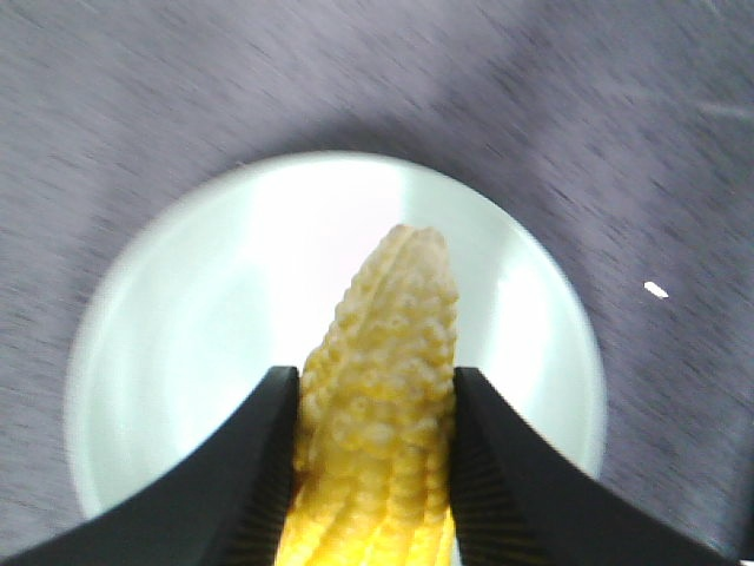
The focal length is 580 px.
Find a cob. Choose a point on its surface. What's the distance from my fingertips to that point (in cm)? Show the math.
Where the fingertips would meet: at (377, 410), depth ≈ 12.0 cm
Cob: at (370, 506), depth ≈ 10.2 cm
Forward = object depth - fingertip depth = 10.2 - 12.0 = -1.8 cm
Right of the fingertips ≈ -0.1 cm
Down from the fingertips ≈ 1.2 cm
Straight-line distance = sqrt(forward^2 + right^2 + down^2) = sqrt((-1.8)^2 + (-0.1)^2 + 1.2^2) = 2.2 cm
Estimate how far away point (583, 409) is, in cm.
21.8
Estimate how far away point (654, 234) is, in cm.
24.1
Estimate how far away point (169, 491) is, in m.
0.073
